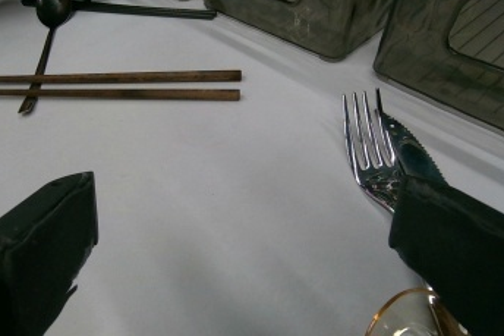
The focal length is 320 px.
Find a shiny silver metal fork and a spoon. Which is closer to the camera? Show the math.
Shiny silver metal fork: pixel (374, 163), depth ≈ 16.2 cm
Spoon: pixel (54, 8), depth ≈ 32.0 cm
Depths: 16.2 < 32.0
Closer to the camera: shiny silver metal fork
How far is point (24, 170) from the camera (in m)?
0.198
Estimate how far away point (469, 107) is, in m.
0.170
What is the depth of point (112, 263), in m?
0.151
